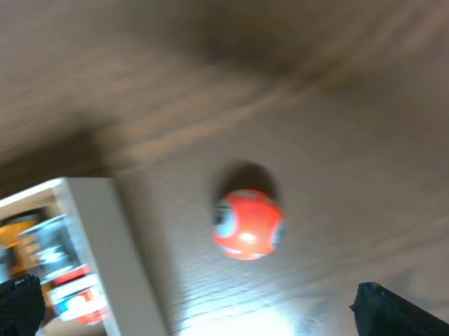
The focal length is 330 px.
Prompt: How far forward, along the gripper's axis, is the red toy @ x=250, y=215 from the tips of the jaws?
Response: 15.4 cm in the pointing direction.

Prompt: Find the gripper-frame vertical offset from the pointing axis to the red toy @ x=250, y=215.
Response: Go 6.0 cm down.

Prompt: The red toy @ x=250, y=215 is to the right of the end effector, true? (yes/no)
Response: yes

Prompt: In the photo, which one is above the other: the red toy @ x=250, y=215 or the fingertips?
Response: In the photo, the red toy @ x=250, y=215 is above the fingertips.

